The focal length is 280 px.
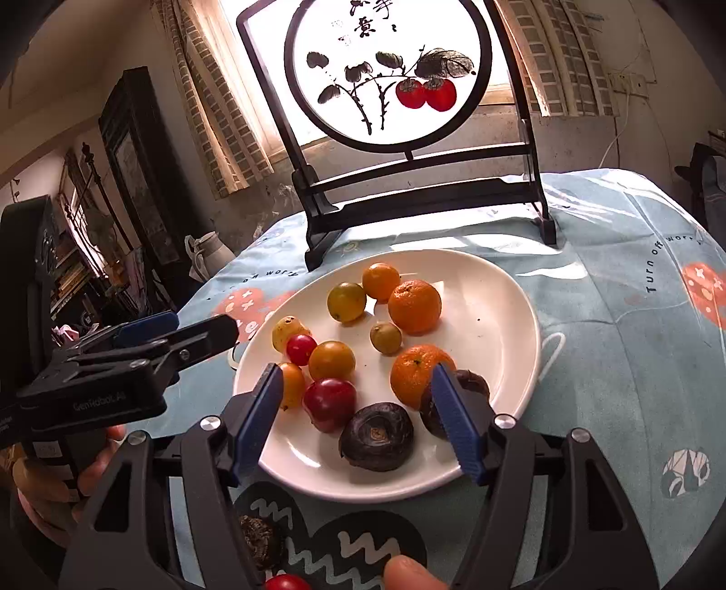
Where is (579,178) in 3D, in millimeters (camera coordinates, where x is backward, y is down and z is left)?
(-365, -219, -409)

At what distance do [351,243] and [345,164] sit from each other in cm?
71.2

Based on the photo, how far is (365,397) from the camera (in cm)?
20.4

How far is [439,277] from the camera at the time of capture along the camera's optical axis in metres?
0.279

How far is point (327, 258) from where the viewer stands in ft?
1.388

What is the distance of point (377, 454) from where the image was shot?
0.465ft

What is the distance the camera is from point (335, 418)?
0.555 feet

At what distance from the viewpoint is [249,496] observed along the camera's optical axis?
0.161 m

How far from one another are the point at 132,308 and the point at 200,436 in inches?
134.48

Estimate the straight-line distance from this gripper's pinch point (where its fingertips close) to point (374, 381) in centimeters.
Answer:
9.2

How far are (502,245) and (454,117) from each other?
168 mm

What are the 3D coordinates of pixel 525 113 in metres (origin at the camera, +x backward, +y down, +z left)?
(-0.248, -0.230, -0.208)

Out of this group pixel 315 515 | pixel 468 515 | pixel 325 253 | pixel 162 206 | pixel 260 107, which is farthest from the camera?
pixel 162 206

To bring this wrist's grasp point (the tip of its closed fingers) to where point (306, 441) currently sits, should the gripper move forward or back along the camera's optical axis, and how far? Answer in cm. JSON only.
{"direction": "forward", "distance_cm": 5.7}

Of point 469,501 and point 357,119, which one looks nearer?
point 469,501

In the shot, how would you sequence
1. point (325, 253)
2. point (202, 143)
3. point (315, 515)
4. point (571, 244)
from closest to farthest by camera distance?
point (315, 515)
point (571, 244)
point (325, 253)
point (202, 143)

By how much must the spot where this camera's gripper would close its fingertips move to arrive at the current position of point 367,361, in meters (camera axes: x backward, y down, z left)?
(-0.106, 0.019, -0.005)

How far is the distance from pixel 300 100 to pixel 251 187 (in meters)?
0.958

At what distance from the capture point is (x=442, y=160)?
33.1 centimetres

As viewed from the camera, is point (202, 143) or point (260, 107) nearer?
point (202, 143)

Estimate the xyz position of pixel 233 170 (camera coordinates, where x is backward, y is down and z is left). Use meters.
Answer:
(-0.972, -0.510, 0.514)

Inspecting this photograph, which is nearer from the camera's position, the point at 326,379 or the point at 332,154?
the point at 326,379

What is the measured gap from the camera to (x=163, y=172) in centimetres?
112.2

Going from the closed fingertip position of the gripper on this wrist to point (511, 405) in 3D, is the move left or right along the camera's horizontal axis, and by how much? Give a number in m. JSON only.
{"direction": "right", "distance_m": 0.085}

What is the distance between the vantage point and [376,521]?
127 mm

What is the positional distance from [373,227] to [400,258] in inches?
6.76

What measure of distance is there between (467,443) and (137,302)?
216.1cm
